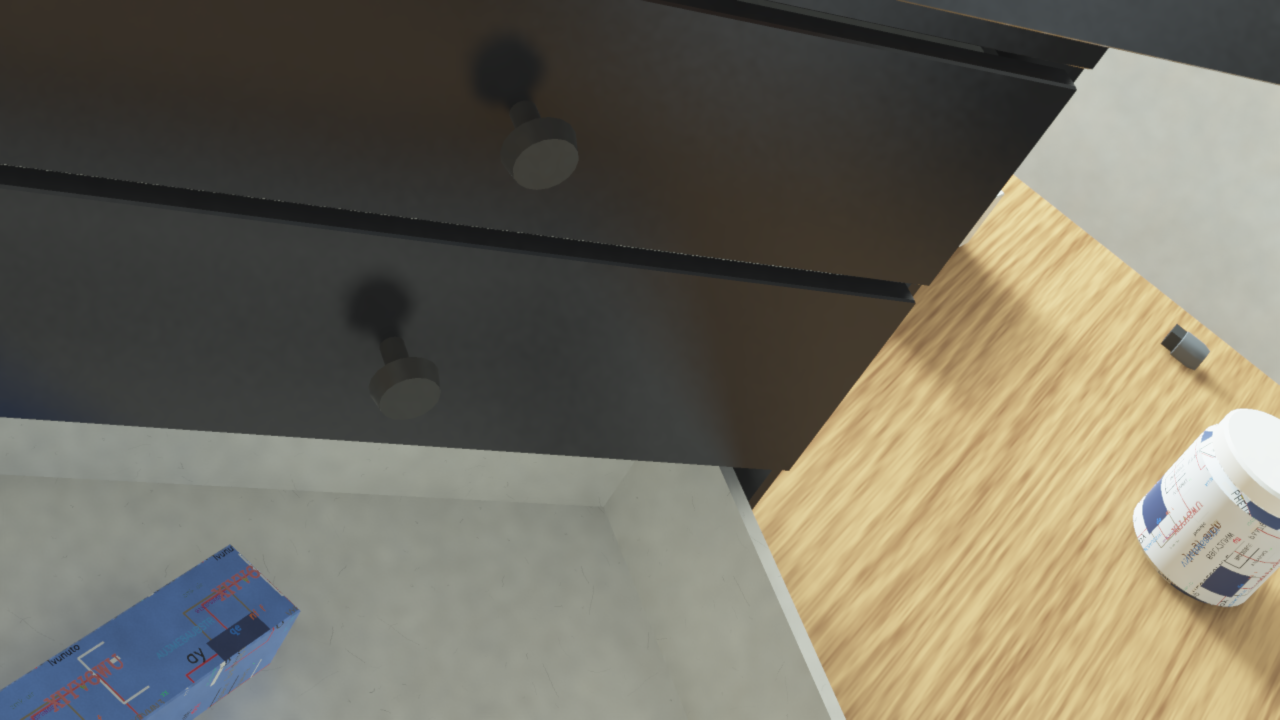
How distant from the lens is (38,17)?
67.1 centimetres

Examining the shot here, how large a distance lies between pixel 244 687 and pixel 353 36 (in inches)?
12.95

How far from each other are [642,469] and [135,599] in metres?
0.271

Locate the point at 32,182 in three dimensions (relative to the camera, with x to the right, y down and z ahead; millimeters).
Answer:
(-203, -59, 726)

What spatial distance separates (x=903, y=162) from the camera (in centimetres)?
85.9

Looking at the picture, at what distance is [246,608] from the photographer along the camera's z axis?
90.1 cm

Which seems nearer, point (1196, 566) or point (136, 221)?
point (136, 221)

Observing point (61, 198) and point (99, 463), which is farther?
point (99, 463)

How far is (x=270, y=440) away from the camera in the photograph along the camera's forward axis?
98.5 cm

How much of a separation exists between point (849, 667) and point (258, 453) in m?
0.335

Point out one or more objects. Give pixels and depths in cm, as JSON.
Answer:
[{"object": "plug", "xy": [1185, 347], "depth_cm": 150.0}]

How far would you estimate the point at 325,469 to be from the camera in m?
1.014

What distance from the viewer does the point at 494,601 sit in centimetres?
102.7

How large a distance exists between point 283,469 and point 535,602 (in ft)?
0.450

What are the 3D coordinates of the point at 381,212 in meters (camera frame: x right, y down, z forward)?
(-0.094, -0.053, 0.785)

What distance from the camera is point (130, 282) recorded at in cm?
77.0

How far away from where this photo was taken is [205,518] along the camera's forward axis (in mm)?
980
